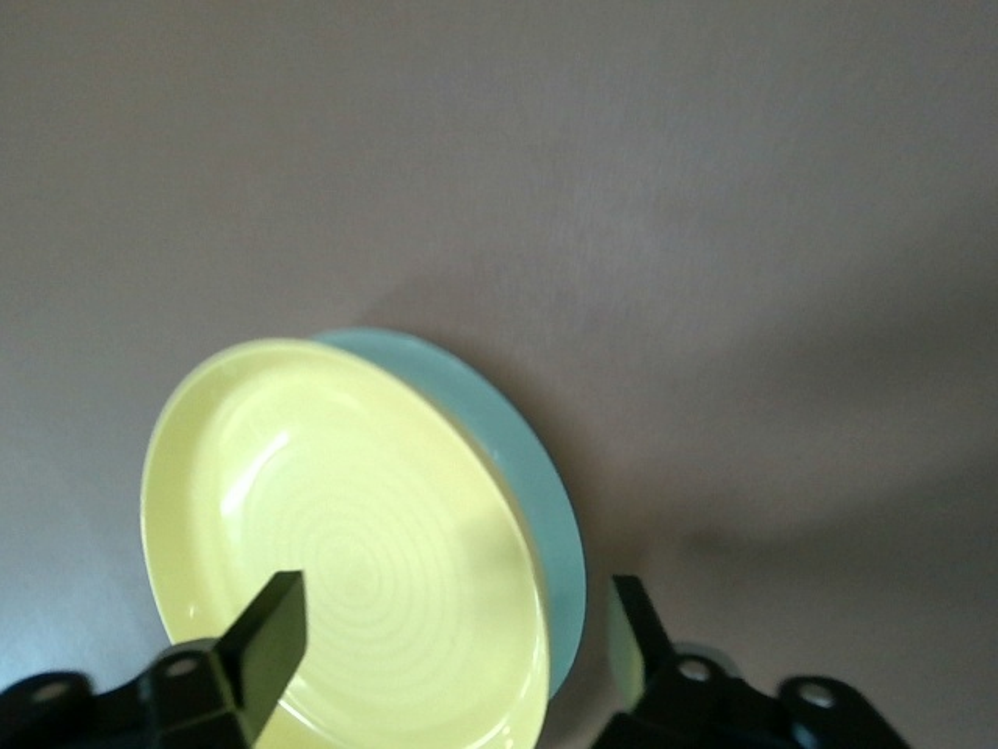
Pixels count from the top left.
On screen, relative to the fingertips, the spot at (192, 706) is lower.
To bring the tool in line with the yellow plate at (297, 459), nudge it left.
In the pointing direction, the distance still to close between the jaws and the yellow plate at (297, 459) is 8.8 centimetres.
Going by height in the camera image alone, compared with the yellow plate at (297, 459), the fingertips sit lower.
